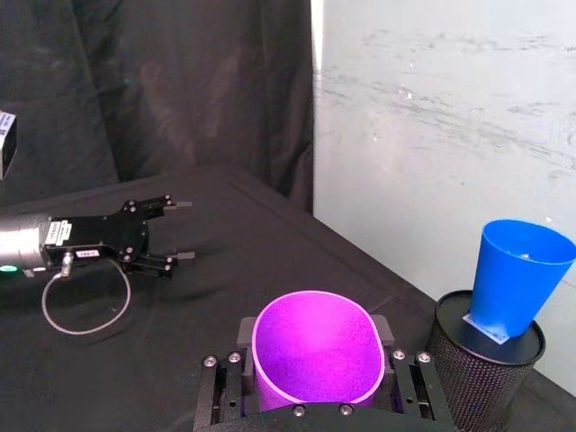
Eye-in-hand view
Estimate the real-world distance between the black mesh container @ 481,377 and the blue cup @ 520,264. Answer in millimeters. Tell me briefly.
Estimated: 96 millimeters.
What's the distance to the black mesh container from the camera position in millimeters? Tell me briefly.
Around 271 millimeters.
